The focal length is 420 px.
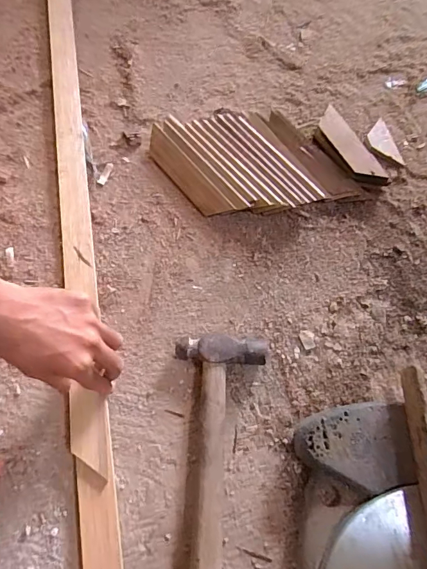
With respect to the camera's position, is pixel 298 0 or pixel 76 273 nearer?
pixel 76 273

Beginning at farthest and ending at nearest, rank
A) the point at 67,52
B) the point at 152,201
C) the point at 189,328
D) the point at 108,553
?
the point at 67,52 > the point at 152,201 > the point at 189,328 > the point at 108,553

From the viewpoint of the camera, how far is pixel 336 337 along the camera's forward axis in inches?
19.23

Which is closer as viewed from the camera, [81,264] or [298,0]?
[81,264]

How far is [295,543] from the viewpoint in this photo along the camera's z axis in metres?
0.414

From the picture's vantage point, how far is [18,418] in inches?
17.64

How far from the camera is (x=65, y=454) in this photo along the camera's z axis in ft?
1.427

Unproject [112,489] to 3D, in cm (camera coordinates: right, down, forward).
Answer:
(-9.9, 20.1, 41.4)

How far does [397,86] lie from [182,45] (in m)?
0.338

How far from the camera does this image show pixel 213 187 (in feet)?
1.774

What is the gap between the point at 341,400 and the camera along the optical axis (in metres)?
0.463

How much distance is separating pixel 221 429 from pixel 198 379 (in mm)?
61

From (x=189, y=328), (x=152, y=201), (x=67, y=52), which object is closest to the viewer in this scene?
(x=189, y=328)

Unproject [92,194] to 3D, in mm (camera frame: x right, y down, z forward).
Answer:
(-160, -119, 559)

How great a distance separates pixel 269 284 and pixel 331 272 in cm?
7.9

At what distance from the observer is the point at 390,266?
1.737 ft

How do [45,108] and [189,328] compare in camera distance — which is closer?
[189,328]

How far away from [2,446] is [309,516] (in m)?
0.316

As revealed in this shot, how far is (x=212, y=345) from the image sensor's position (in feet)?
1.497

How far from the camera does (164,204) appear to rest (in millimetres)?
558

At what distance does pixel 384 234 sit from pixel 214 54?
1.265ft

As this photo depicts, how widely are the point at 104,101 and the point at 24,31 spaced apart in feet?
0.656

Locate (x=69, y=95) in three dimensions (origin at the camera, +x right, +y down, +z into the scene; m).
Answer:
(-0.211, -0.276, 0.618)
